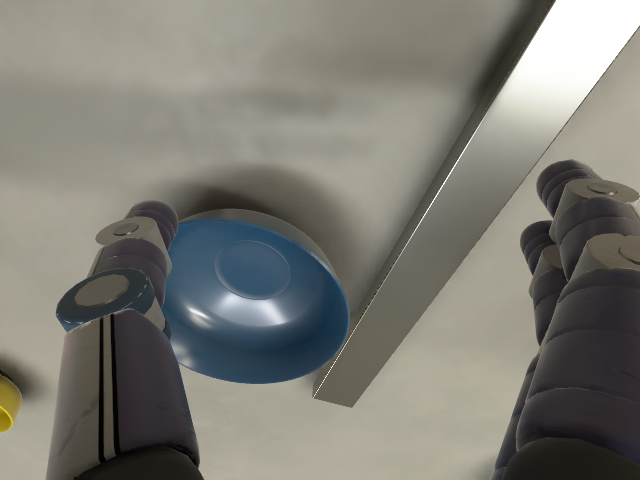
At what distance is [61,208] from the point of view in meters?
0.276

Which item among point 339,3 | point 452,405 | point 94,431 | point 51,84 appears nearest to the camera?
point 94,431

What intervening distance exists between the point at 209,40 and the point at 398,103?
0.404 feet

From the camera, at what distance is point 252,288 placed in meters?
0.304

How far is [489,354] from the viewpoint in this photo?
0.346 meters

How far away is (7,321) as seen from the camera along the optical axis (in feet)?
1.188

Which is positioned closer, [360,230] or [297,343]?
[360,230]

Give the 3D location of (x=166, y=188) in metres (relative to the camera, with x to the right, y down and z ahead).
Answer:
(-0.120, -0.040, 0.260)

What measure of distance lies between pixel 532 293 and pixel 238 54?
20.3cm

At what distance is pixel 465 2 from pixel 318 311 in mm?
238

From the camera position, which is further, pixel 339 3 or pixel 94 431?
pixel 339 3

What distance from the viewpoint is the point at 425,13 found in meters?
0.188

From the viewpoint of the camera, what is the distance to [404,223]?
0.265 meters

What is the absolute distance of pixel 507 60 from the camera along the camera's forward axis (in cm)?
19.2

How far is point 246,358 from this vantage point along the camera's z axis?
0.308 meters

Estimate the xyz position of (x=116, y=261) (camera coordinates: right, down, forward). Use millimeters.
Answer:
(-57, 6, 93)

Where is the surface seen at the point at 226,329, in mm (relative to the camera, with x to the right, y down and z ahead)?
(-89, 85, 316)

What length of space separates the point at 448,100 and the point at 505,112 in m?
0.035

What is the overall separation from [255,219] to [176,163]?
0.283 feet

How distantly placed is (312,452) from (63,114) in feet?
1.654

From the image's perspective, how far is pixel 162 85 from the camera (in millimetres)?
218

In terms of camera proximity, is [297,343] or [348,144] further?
[297,343]

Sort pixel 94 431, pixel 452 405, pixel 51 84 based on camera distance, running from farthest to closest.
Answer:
pixel 452 405, pixel 51 84, pixel 94 431
